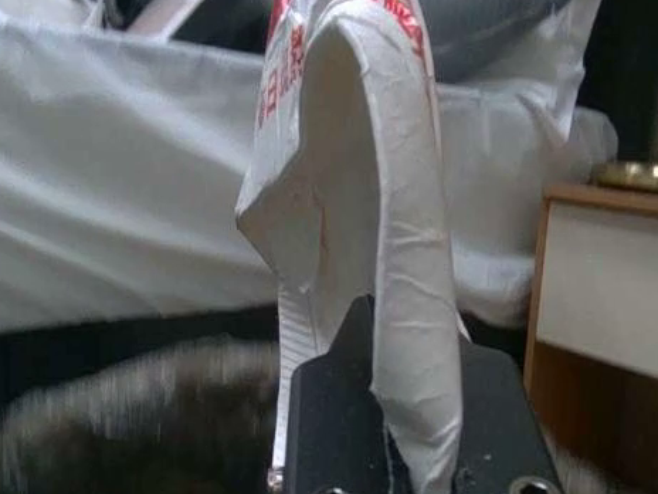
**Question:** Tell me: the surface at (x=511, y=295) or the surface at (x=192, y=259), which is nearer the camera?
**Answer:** The surface at (x=192, y=259)

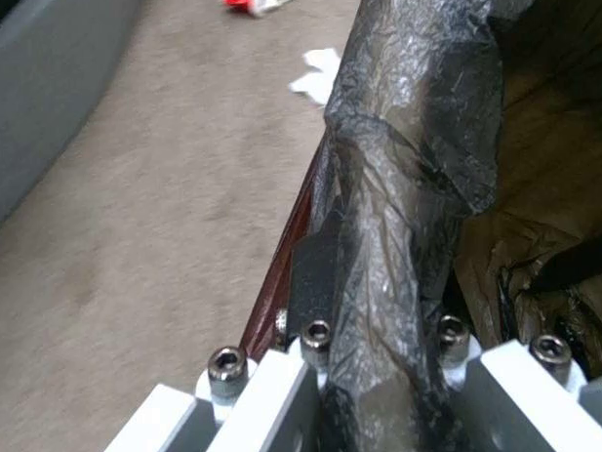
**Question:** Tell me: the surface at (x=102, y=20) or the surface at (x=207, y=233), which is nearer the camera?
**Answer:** The surface at (x=207, y=233)

